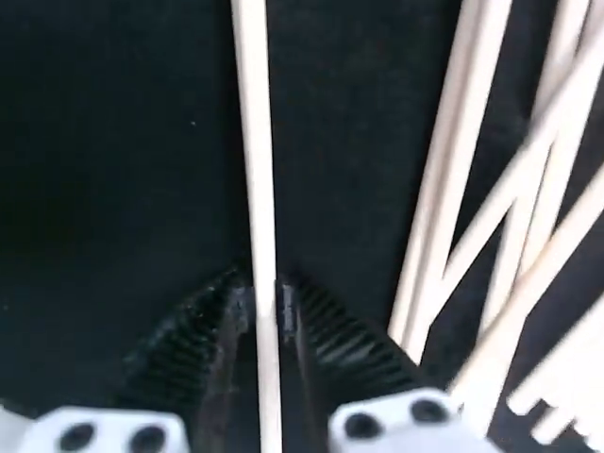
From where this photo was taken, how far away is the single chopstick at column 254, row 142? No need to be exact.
11 centimeters
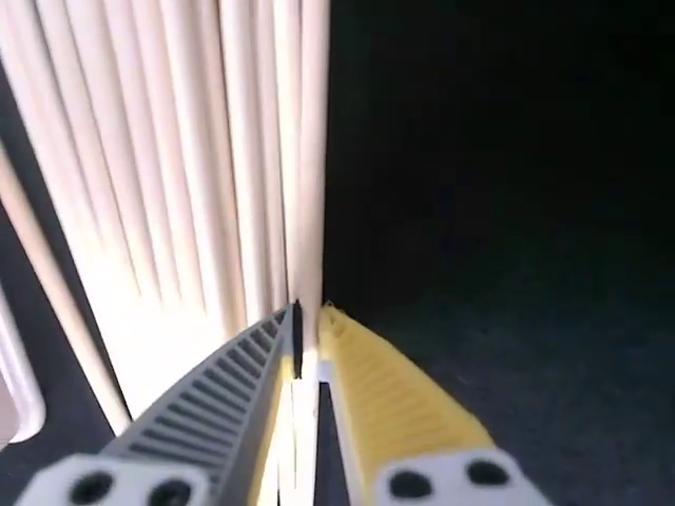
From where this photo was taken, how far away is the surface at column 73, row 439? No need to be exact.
17 centimeters
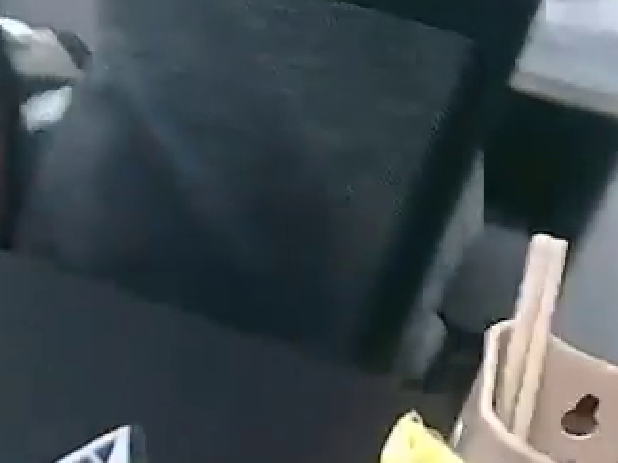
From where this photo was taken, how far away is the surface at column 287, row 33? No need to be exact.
63 centimeters
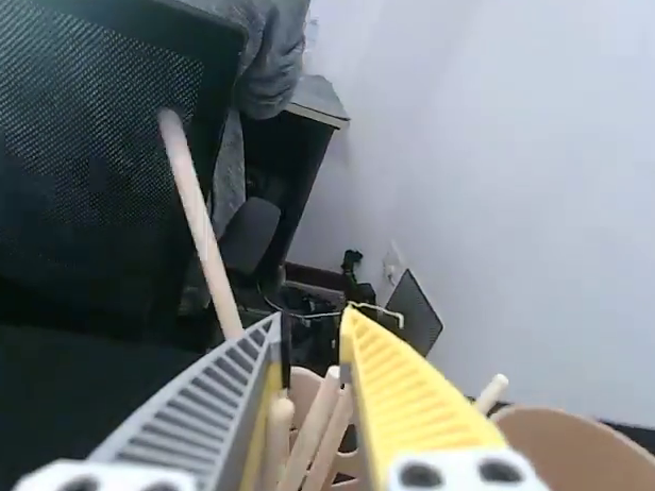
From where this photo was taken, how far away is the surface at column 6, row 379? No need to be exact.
30 centimeters
